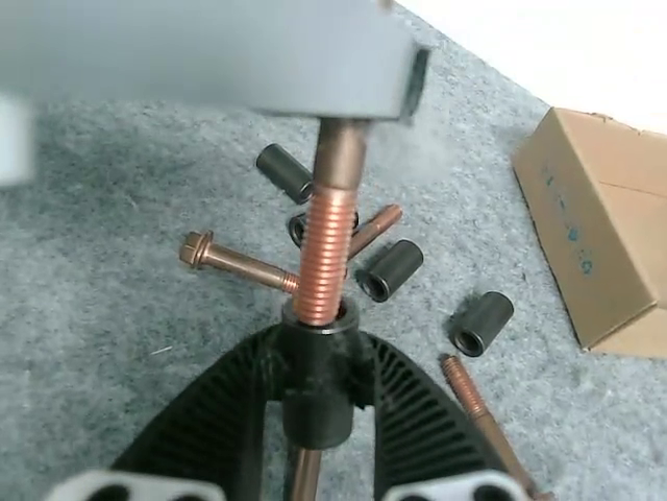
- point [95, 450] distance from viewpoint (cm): 16.1
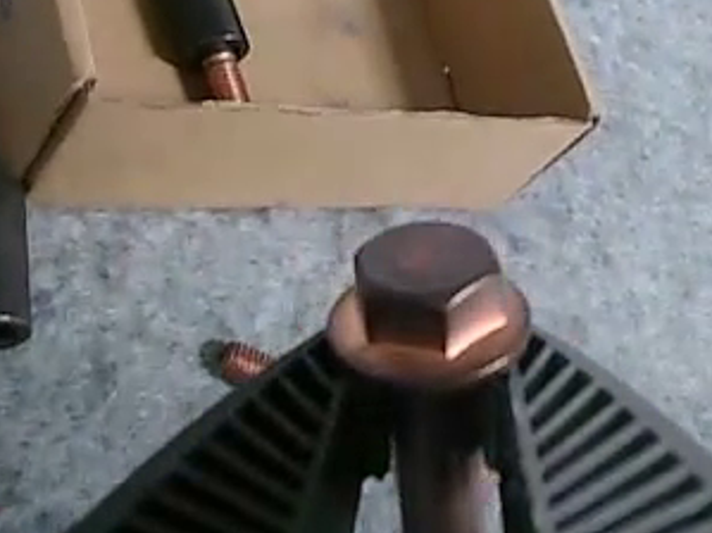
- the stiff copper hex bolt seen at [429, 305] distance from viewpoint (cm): 10.5
